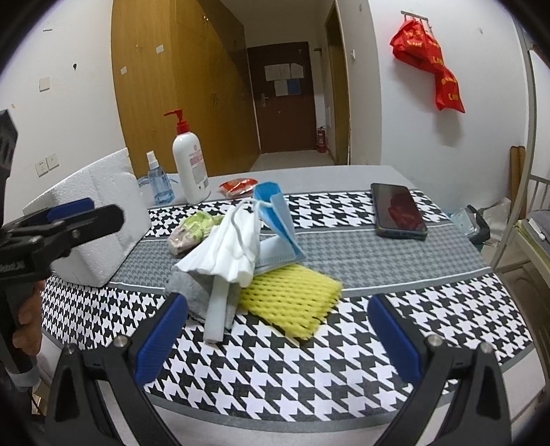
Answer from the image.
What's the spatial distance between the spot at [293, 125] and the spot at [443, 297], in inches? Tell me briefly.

The distance from the spot at [293, 125] to the spot at [443, 297] is 152.5 in.

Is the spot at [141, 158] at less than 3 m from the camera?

yes

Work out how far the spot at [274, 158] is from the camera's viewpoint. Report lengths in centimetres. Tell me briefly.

In camera coordinates, the spot at [274, 158] has a depth of 348.4 cm.

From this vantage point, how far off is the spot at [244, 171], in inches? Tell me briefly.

The z-distance from the camera to the spot at [244, 171] is 111.0 in.

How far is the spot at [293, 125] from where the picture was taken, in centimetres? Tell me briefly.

The distance from the camera to the spot at [293, 125] is 358.1 cm.

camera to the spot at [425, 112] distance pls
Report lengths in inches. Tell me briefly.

From where the picture was taken, the spot at [425, 112] is about 38.1 in away.

